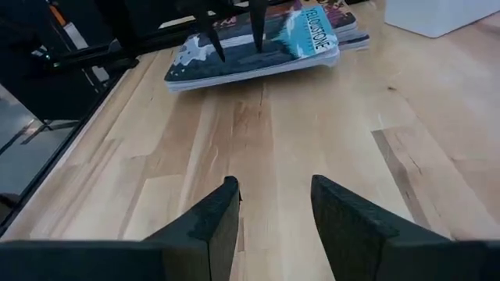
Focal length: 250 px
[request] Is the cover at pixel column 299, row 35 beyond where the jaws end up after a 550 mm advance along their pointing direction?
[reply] No
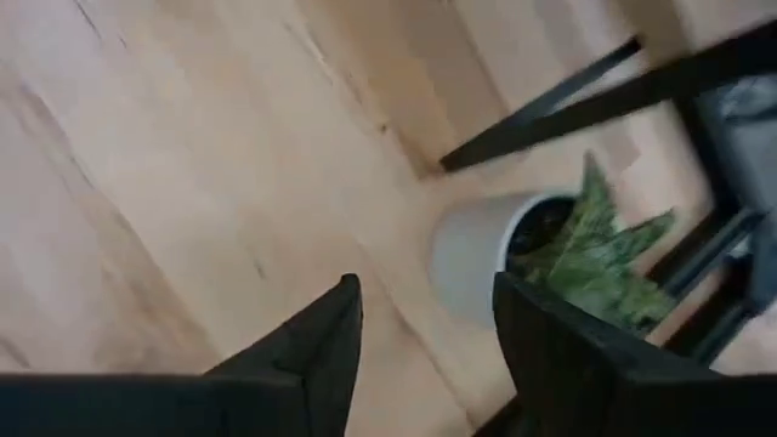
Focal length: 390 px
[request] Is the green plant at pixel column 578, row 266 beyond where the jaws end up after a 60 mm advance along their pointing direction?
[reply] No
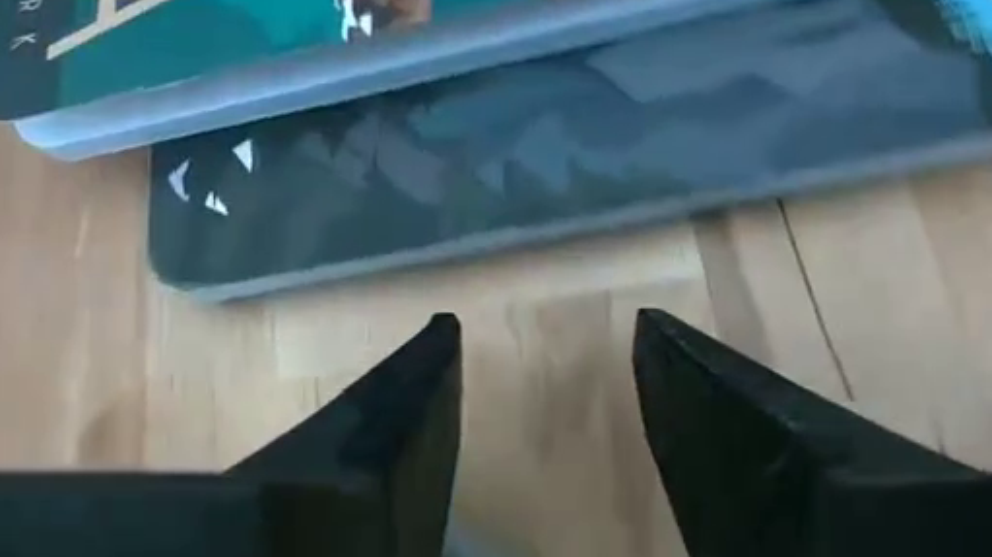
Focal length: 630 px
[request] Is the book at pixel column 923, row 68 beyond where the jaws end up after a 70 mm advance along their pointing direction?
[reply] No
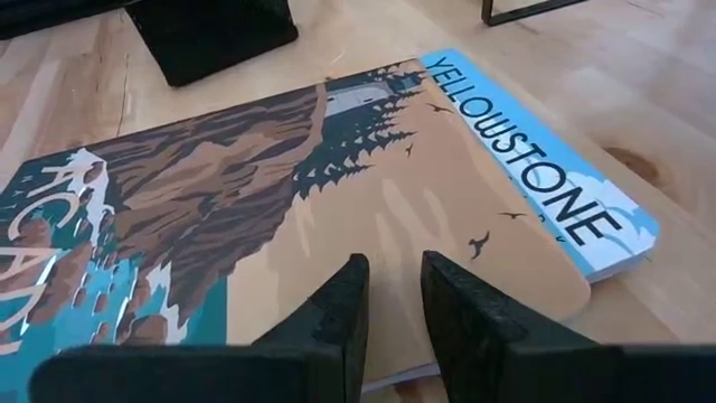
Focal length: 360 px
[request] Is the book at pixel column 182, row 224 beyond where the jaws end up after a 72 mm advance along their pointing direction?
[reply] No
